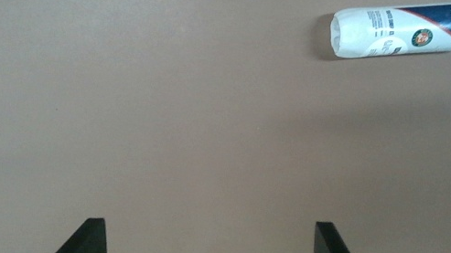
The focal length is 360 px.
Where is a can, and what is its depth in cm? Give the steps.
Pixel: (373, 31)
Endpoints: (410, 5), (413, 53)
Apparent size = √((413 - 410)² + (53 - 5)²) = 48 px
True size ≈ 7.0 cm
Distance from the camera = focal length × true size / apparent size = 360 × 7.0 / 48 = 52.5 cm
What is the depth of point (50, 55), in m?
0.60
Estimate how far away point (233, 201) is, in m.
0.65
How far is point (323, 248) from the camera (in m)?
0.14
